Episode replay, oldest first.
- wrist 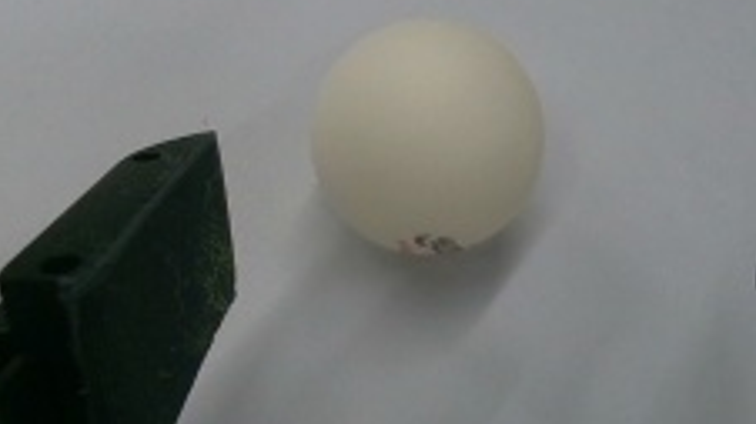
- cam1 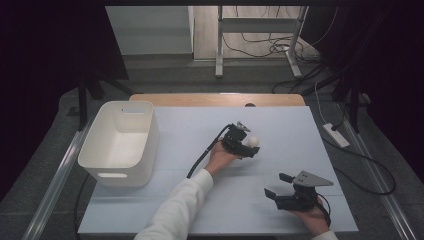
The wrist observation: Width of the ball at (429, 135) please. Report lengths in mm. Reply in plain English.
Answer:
It measures about 37 mm.
